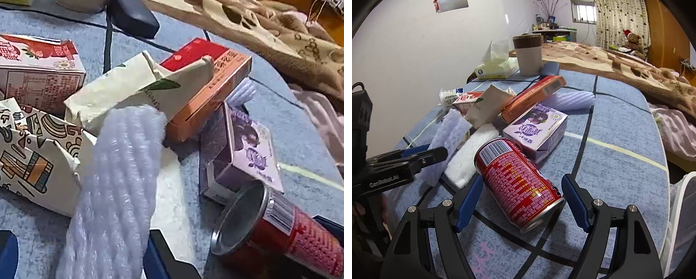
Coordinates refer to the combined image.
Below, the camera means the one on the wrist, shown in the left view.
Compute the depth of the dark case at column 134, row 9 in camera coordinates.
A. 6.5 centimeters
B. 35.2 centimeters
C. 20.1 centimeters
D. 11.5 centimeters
B. 35.2 centimeters
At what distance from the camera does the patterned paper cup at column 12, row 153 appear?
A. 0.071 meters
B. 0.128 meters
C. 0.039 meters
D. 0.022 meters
B. 0.128 meters
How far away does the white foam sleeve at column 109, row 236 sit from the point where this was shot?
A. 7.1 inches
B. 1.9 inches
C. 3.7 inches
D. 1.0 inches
C. 3.7 inches
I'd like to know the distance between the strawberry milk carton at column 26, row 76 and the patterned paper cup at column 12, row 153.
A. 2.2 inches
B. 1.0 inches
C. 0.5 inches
A. 2.2 inches
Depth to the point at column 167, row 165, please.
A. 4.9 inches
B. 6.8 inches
B. 6.8 inches
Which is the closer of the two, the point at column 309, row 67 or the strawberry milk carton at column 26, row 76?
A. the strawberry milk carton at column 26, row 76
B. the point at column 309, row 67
A. the strawberry milk carton at column 26, row 76
